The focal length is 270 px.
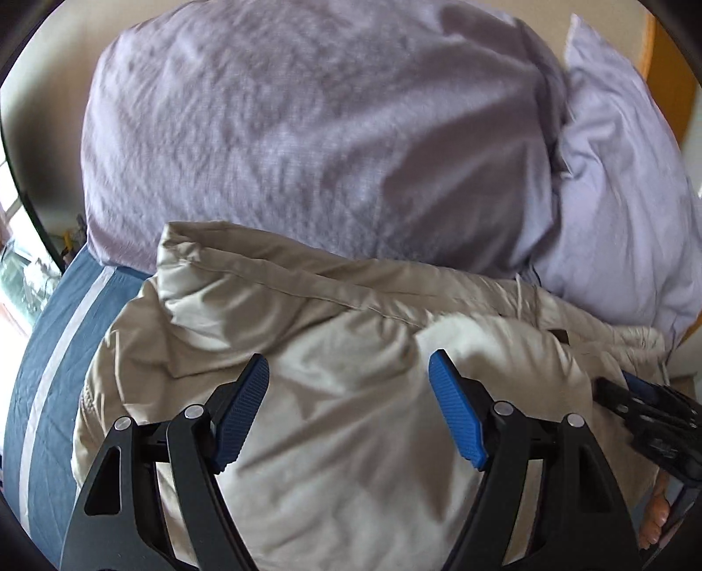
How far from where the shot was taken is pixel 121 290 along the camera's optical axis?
0.245 meters

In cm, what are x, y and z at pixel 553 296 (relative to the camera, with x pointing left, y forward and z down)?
(-18.3, 19.2, 1.0)

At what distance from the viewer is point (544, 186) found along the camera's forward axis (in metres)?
0.206

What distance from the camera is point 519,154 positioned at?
192mm

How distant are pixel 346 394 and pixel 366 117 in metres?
0.179

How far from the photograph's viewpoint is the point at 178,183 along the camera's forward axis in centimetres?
19.2

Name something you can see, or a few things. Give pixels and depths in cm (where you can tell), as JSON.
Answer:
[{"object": "large mauve pillow", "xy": [307, 132], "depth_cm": 17.1}, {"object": "blue striped bedspread", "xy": [57, 343]}, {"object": "beige padded jacket", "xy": [351, 352]}, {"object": "window", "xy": [18, 246]}, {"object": "cream wall", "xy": [53, 88]}, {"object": "paler lilac pillow", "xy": [628, 198]}]

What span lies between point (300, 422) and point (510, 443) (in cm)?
9.8

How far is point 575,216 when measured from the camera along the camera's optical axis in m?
0.201

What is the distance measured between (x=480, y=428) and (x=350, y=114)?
0.196m

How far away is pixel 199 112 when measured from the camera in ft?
0.527

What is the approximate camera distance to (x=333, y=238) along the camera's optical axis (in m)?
0.218

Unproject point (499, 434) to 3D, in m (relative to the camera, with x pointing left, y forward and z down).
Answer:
(-0.043, 0.060, 0.043)

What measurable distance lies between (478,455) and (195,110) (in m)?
0.271

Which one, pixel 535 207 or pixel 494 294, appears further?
pixel 535 207

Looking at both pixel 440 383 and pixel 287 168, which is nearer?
pixel 440 383

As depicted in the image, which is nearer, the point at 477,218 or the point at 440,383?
the point at 440,383

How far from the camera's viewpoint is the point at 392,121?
0.545 ft
